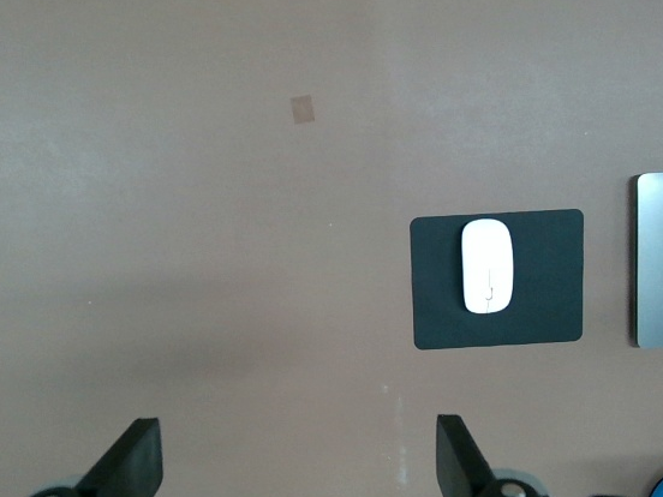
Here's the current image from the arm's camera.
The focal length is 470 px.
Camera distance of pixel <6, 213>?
21.8 in from the camera.

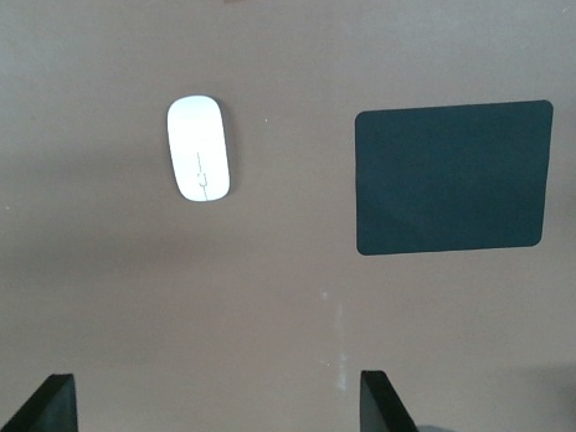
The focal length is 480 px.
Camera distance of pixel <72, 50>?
18.8 in from the camera.

